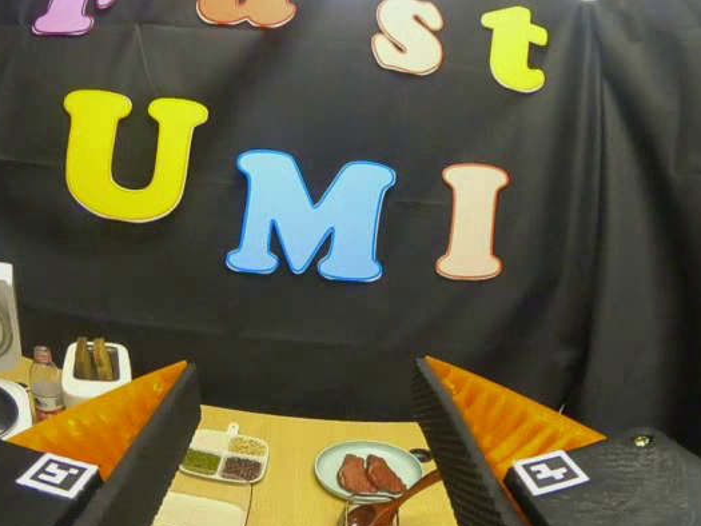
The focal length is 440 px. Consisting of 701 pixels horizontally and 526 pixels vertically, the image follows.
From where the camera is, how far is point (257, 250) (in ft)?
2.892

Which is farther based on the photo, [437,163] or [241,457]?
[437,163]

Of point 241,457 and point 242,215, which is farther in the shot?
point 242,215

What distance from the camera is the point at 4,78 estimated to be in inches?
25.39

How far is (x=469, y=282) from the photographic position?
3.227 feet

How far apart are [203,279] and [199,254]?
0.063 meters

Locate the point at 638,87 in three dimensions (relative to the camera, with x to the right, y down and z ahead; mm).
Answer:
(748, -446, 808)

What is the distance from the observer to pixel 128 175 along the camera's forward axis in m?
0.785

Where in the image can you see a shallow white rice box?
(196,525)

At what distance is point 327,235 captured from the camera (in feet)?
2.992

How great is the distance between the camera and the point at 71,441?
8.4cm

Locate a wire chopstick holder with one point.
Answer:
(363, 525)

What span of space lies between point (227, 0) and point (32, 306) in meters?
0.927

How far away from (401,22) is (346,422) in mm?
1056

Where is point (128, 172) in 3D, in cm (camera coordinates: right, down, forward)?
(-45.9, -19.9, 78.4)

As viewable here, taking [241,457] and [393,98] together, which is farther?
[393,98]

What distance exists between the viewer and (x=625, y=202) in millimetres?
875

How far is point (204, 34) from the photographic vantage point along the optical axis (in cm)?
76.7

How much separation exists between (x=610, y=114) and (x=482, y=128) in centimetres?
38.2
